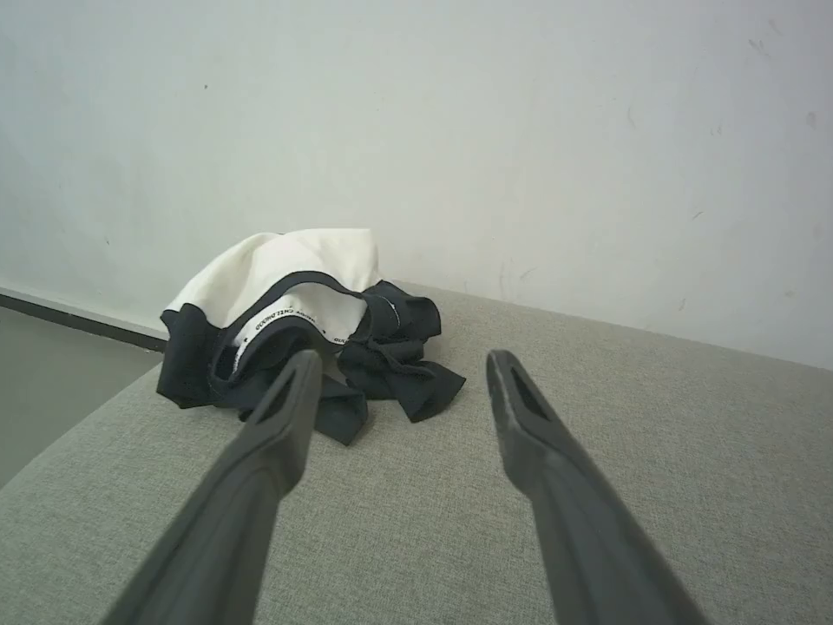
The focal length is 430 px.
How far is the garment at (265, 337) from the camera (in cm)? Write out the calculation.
Physical span ≈ 19.5 cm
Edge pixels: (170, 337), (429, 337)
Span in pixels = 429 − 170 = 259 px
Distance from the camera = focal length × physical span ÷ span in pixels = 430 × 19.5 ÷ 259 = 32.4 cm
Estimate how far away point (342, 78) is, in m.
0.624
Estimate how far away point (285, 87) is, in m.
0.652
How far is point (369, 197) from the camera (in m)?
0.693
